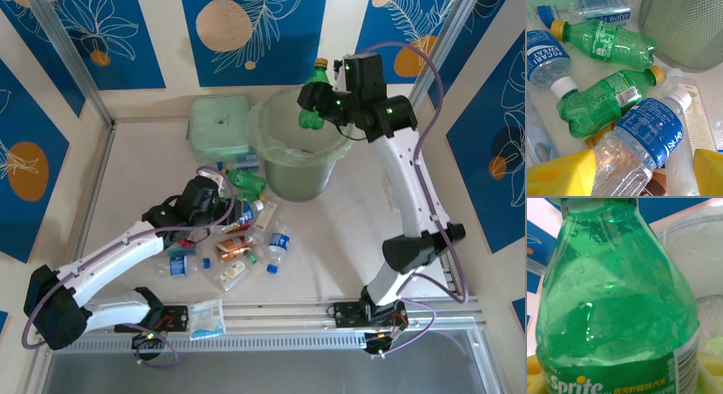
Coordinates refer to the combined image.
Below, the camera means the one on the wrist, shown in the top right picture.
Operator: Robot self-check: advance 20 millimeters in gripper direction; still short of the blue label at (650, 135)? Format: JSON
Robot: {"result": true}
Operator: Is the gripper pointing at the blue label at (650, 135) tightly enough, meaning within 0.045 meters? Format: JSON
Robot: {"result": true}
